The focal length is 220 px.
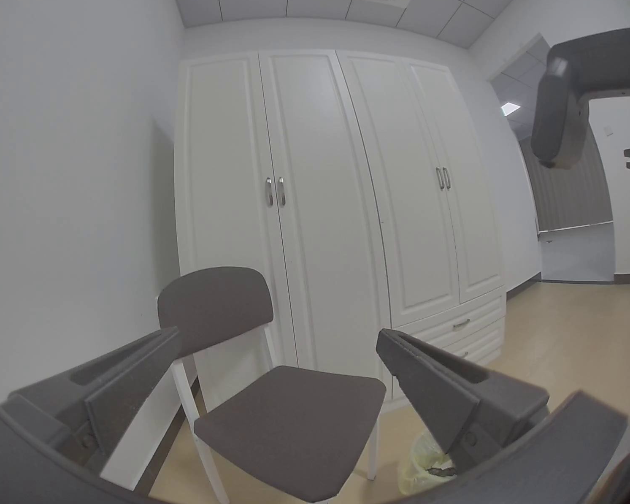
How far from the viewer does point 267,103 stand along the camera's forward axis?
78.0cm

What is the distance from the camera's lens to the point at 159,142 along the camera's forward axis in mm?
944

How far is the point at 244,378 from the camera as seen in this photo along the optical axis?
0.772 m

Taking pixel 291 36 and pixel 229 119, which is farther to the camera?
pixel 291 36

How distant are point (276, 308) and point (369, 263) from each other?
15.73 inches

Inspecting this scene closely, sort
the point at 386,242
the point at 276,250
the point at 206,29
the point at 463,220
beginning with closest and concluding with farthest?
the point at 276,250 → the point at 386,242 → the point at 463,220 → the point at 206,29

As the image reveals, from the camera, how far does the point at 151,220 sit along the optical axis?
2.839ft

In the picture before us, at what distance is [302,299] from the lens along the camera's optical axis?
818 mm

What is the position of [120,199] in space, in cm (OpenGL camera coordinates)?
(-74.4, 18.9, -62.5)

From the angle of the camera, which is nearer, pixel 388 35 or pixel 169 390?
pixel 169 390

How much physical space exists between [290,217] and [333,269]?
257 millimetres

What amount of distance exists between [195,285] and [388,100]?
112.9 cm

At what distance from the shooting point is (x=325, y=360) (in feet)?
2.760

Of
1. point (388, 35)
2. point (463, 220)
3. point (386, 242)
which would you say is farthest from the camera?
point (388, 35)

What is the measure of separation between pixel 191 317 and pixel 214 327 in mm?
73

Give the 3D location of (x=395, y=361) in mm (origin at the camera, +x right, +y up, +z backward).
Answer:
(34, -45, -86)

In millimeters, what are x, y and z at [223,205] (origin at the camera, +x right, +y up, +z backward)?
(-337, 170, -750)

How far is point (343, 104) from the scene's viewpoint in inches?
33.52

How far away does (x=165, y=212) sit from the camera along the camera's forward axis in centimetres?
102.6

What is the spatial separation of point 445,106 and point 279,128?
962 mm

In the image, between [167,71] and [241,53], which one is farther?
[167,71]

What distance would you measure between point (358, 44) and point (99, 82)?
2101 millimetres

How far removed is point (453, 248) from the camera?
971 millimetres
